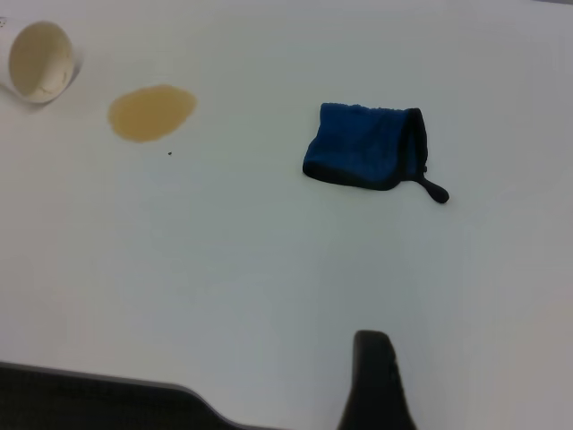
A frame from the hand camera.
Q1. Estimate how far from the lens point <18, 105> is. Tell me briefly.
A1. Looking through the camera, point <18, 105> is about 62.7 cm away.

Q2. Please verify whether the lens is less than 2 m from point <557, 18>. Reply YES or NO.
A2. YES.

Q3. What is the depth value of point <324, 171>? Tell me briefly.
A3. In camera coordinates, point <324, 171> has a depth of 57.8 cm.

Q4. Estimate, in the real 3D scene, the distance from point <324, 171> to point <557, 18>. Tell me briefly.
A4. Measured point to point, point <324, 171> and point <557, 18> are 41.3 cm apart.

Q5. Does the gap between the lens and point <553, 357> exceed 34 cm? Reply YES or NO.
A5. YES.

